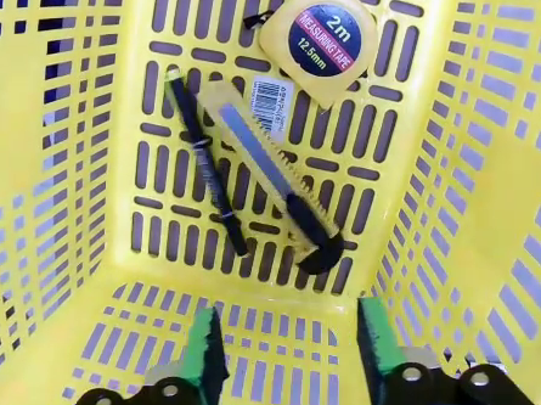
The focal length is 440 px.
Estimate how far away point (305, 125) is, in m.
0.272
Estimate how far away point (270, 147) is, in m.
0.264
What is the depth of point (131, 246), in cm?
31.8
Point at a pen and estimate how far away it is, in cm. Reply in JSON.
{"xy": [184, 99], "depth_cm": 26.1}
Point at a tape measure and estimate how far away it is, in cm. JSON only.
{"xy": [319, 38], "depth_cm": 22.7}
